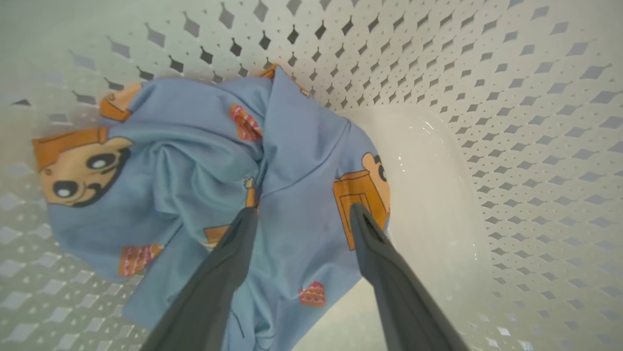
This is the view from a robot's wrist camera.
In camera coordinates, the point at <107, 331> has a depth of 13.3 cm.
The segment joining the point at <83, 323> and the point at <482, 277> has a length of 30.4 cm.
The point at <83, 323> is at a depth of 12.2 cm.
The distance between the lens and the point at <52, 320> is 10.7 cm.
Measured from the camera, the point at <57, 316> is 11.0 cm away.
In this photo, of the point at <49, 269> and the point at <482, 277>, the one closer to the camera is the point at <49, 269>.
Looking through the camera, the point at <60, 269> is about 11.5 cm away.
